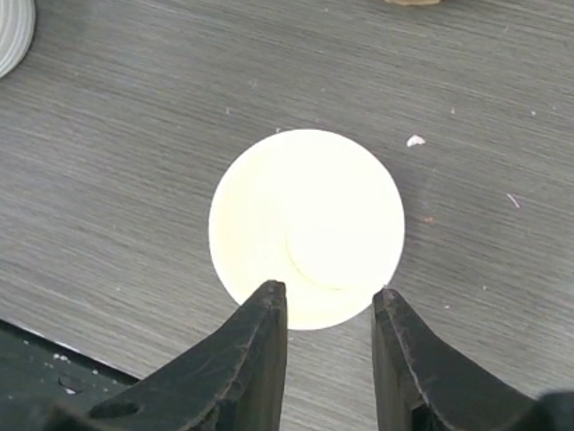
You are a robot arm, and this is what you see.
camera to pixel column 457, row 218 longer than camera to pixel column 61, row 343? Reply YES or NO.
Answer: NO
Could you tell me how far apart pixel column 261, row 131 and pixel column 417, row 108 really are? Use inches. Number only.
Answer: 3.7
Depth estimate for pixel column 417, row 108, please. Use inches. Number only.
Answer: 13.7
